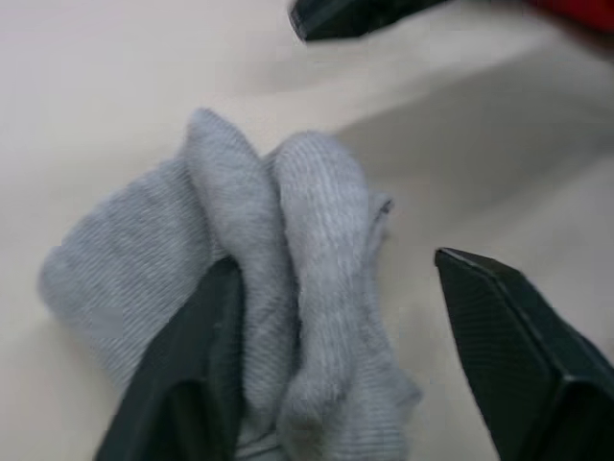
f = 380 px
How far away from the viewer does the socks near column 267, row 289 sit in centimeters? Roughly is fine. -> Depth: 8 centimetres.
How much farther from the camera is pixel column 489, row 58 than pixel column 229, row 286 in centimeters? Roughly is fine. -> by 12 centimetres
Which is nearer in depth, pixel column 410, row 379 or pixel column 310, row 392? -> The nearer one is pixel column 310, row 392.
